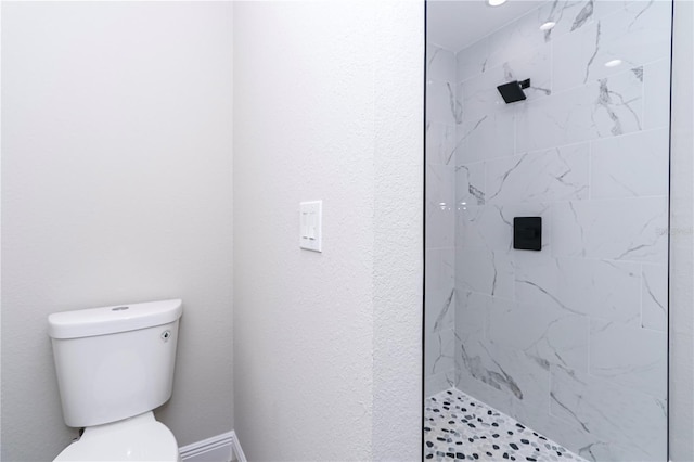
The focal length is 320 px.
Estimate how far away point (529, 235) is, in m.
1.21
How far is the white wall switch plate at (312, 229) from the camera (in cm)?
78.4
